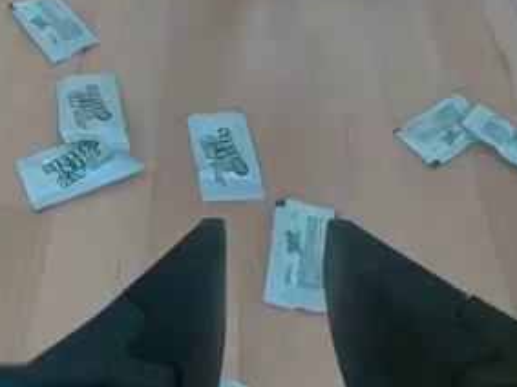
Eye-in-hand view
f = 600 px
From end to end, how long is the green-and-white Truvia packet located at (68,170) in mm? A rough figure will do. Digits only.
53
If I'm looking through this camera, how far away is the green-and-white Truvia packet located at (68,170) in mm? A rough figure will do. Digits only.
317
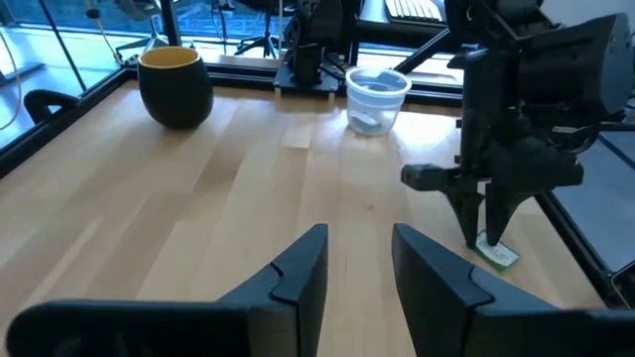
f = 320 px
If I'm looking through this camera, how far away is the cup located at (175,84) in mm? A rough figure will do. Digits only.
458
